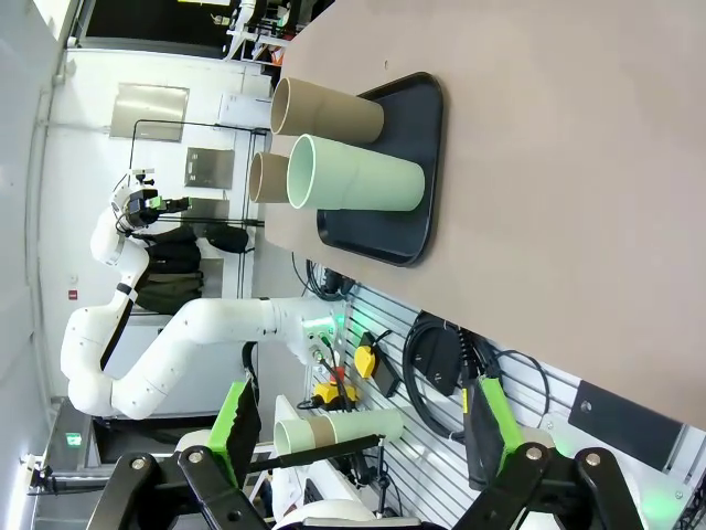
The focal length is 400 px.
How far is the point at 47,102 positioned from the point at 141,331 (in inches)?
103.75

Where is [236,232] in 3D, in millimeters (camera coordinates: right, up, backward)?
(-1223, 456, -3992)

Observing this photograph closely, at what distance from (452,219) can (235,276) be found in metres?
4.038

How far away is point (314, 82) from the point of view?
828 mm

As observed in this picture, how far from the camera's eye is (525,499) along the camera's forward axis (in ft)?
0.244

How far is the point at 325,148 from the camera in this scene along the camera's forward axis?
0.423m

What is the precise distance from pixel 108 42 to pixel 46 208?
73.79 inches

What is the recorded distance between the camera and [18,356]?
2.670 m

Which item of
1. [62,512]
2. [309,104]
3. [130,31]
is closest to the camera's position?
[309,104]

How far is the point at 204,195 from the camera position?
3.905m

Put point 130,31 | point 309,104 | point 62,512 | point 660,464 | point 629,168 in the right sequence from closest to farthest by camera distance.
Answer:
point 629,168
point 660,464
point 309,104
point 62,512
point 130,31

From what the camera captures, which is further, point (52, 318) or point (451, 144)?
point (52, 318)

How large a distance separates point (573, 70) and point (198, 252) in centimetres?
392.0

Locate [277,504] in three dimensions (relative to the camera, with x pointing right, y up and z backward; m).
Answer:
(-0.275, -0.811, -1.243)

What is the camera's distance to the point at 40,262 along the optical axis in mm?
3272

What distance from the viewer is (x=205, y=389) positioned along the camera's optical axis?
4.252 meters

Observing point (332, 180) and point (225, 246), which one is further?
point (225, 246)

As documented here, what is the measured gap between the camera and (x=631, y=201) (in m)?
0.262

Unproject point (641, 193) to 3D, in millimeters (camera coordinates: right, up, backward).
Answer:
(228, 66, -253)

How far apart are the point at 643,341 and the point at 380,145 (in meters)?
0.465

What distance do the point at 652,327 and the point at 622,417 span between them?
18.8 cm

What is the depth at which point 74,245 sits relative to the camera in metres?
3.427

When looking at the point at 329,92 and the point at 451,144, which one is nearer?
the point at 451,144
